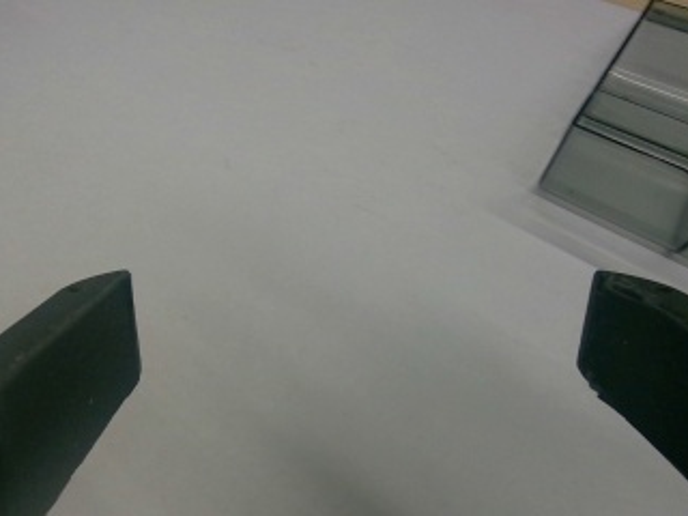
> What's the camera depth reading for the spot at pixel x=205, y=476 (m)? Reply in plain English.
Measured from the camera, the spot at pixel x=205, y=476 is 0.146 m away.
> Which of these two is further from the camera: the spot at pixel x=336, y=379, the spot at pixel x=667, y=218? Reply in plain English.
In terms of distance to the camera, between the spot at pixel x=336, y=379 and the spot at pixel x=667, y=218 the larger belongs to the spot at pixel x=667, y=218.
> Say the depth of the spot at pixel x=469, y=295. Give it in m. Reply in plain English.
The depth of the spot at pixel x=469, y=295 is 0.193 m.
